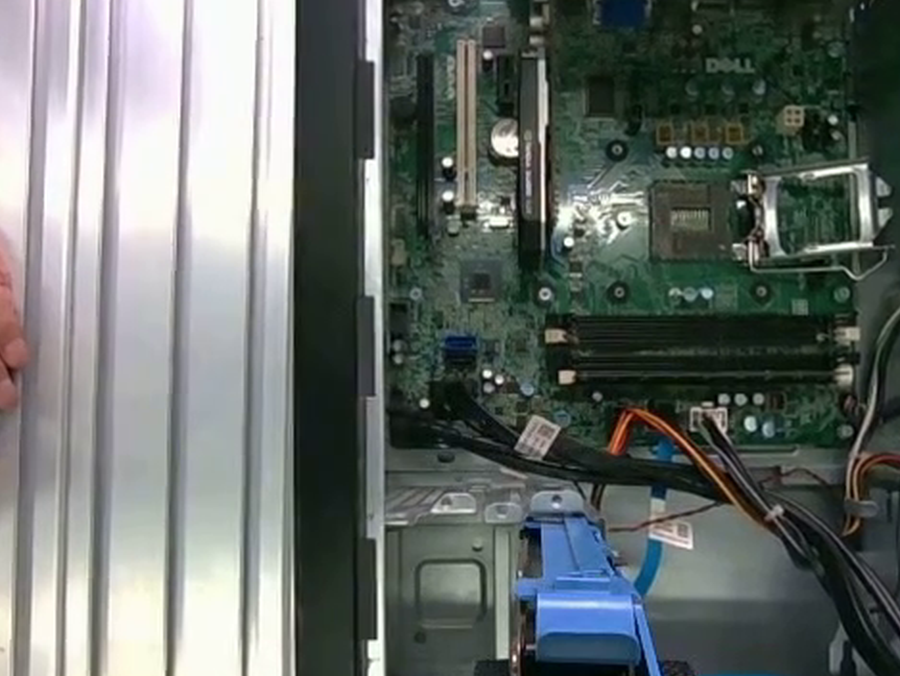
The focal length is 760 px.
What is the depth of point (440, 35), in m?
0.403
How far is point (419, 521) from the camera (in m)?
0.407
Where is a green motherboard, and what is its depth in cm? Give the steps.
Pixel: (697, 96)
Edges: (616, 407), (622, 27)
Size in pixels = sqrt((622 - 616)**2 + (407 - 27)**2) = 380 px
Real size ~ 20.4 cm
Depth = focal length * real size / size in pixels = 760 * 20.4 / 380 = 40.8 cm
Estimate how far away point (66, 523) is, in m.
0.409
